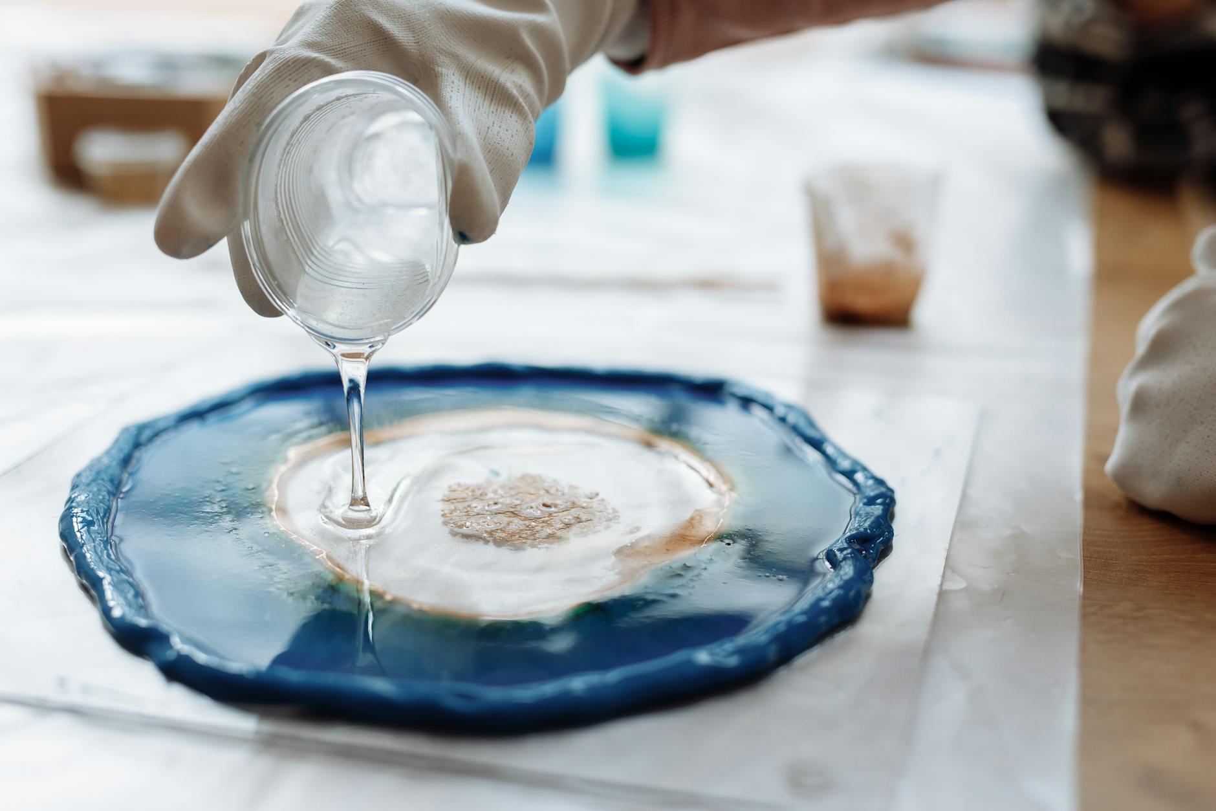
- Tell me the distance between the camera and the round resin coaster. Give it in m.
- 0.540 metres
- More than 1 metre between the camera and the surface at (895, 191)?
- no
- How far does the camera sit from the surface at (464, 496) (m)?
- 0.569 metres
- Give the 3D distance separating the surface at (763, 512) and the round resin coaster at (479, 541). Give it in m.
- 0.090 metres
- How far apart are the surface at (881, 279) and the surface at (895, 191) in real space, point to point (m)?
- 0.038 metres
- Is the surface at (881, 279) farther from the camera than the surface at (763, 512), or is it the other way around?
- the surface at (881, 279)
